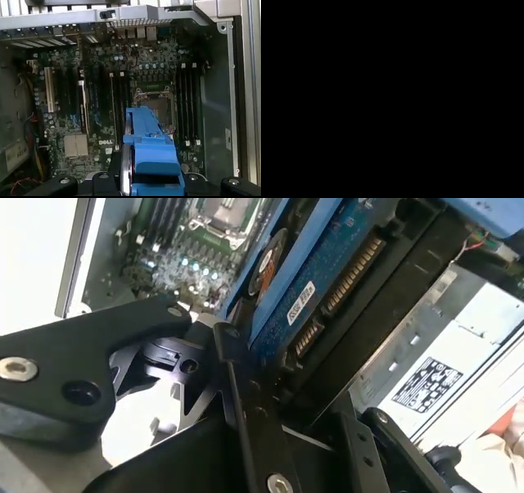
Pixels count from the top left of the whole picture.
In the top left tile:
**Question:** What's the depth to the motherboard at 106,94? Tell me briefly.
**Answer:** Roughly 44.9 cm from the viewpoint.

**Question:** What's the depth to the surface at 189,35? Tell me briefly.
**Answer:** Approximately 44.1 cm.

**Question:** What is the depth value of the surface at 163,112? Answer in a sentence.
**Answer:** It's 45.6 cm away.

